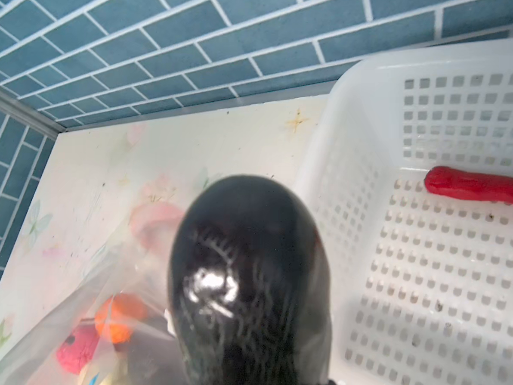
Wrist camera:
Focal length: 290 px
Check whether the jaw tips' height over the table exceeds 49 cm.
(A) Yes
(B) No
(B) No
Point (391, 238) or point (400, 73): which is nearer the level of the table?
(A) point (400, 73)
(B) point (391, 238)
(B) point (391, 238)
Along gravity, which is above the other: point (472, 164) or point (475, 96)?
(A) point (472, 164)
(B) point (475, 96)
(B) point (475, 96)
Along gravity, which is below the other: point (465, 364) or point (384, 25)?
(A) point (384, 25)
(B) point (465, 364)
(B) point (465, 364)
